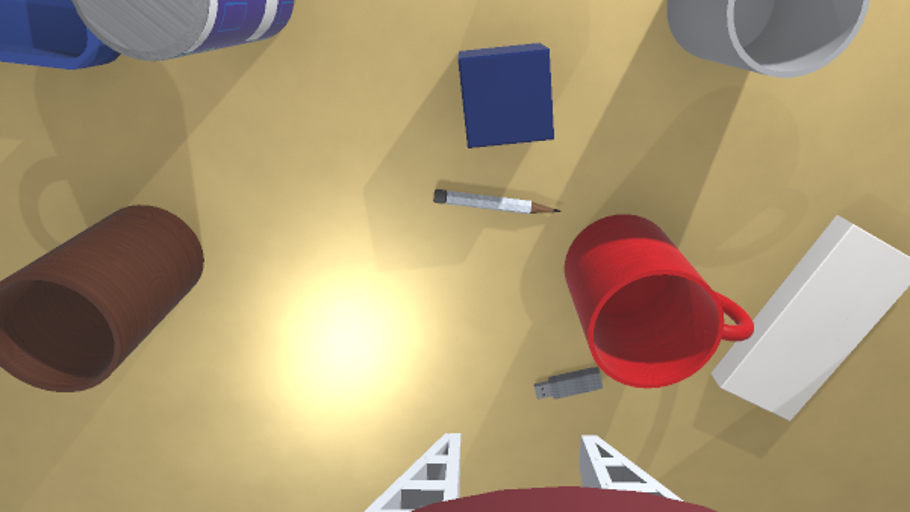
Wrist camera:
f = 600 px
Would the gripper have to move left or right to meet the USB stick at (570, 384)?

right

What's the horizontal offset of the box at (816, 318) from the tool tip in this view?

9.0 inches to the right

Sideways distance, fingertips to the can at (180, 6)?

4.9 inches to the left

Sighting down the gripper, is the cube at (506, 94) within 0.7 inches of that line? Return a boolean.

false

